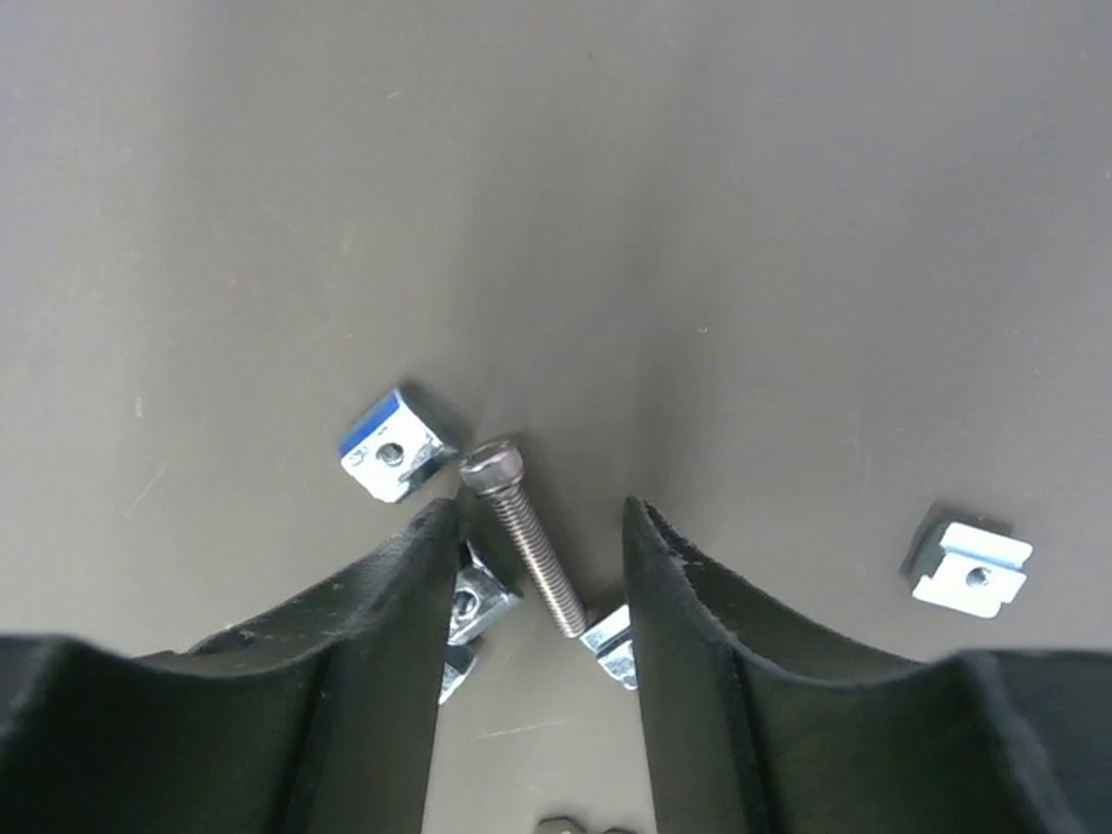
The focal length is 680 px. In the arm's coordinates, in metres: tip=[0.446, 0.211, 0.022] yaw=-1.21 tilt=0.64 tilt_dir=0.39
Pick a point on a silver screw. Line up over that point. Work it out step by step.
Silver screw: at (492, 469)
Spot straight below the gripper: (538, 515)
Gap right in the image ≈ -0.010 m
Gap up in the image ≈ 0.011 m
Image right, in the arm's axes = (cos(yaw), sin(yaw)) = (cos(-1.21), sin(-1.21)) = (0.353, -0.936)
Image up, in the arm's axes = (-sin(yaw), cos(yaw)) = (0.936, 0.353)
Move = gap right × image right + gap up × image up = -0.010 × (0.353, -0.936) + 0.011 × (0.936, 0.353) = (0.007, 0.013) m
Target = tip + move = (0.446, 0.211) + (0.007, 0.013) = (0.453, 0.224) m
Length of the move = √(0.007² + 0.013²) = 0.015 m
Already lined up (within 0.02 m)? 0.015 < 0.02, so yes
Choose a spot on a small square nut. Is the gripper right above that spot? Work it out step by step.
Small square nut: at (391, 450)
Spot straight below the gripper: (538, 515)
Gap right in the image ≈ -0.031 m
Gap up in the image ≈ 0.015 m
Image right, in the arm's axes = (cos(yaw), sin(yaw)) = (cos(-1.21), sin(-1.21)) = (0.353, -0.936)
Image up, in the arm's axes = (-sin(yaw), cos(yaw)) = (0.936, 0.353)
Move = gap right × image right + gap up × image up = -0.031 × (0.353, -0.936) + 0.015 × (0.936, 0.353) = (0.003, 0.034) m
Target = tip + move = (0.446, 0.211) + (0.003, 0.034) = (0.449, 0.245) m
Length of the move = √(0.003² + 0.034²) = 0.034 m
Lined up (within 0.02 m)? 0.034 ≥ 0.02, so no
